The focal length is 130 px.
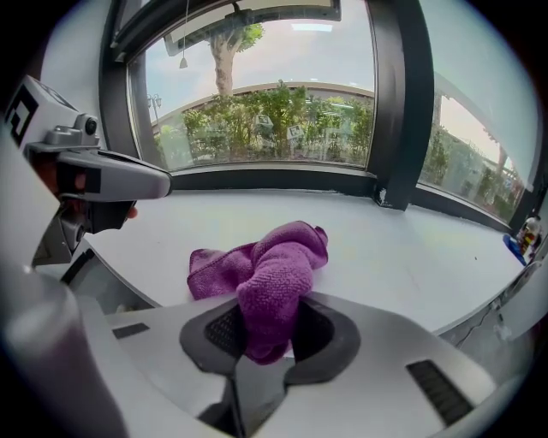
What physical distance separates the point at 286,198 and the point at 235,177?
14.3 centimetres

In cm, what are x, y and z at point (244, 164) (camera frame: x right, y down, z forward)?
(-8.6, -16.0, 34.1)

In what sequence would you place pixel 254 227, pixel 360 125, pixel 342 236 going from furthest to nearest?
pixel 360 125
pixel 254 227
pixel 342 236

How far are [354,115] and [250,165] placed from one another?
0.31 meters

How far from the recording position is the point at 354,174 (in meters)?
0.26

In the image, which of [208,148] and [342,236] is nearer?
[342,236]

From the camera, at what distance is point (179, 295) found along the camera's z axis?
11.8 cm

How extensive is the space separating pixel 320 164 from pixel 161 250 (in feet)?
1.32

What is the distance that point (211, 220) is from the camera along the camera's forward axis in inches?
9.03

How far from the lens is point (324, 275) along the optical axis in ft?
0.44

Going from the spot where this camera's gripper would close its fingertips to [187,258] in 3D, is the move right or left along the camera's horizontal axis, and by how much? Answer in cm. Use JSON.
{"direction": "left", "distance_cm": 11.9}

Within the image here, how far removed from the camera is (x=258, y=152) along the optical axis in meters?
0.35

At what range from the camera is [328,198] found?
0.887ft

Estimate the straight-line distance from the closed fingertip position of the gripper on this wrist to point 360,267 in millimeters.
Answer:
114

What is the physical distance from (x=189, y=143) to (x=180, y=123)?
86mm

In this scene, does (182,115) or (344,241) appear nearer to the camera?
(344,241)

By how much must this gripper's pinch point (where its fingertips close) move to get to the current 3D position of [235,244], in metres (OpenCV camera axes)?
(-0.049, -0.020, 0.074)

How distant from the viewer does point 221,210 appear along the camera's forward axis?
0.836 feet

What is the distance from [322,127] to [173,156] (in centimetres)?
54.4

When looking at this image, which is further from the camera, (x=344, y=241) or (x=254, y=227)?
(x=254, y=227)

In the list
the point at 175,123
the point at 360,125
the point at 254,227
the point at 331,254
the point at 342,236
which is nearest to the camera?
the point at 331,254

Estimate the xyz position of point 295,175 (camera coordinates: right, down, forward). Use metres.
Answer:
(0.047, -0.104, 0.283)

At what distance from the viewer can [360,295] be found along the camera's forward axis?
0.11 meters

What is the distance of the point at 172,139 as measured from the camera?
0.37m

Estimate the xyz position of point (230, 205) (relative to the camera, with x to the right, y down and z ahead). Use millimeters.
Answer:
(-94, -34, 266)

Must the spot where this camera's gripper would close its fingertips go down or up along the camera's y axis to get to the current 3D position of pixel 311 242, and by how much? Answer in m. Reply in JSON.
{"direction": "up", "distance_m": 0.033}

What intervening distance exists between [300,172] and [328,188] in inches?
3.00
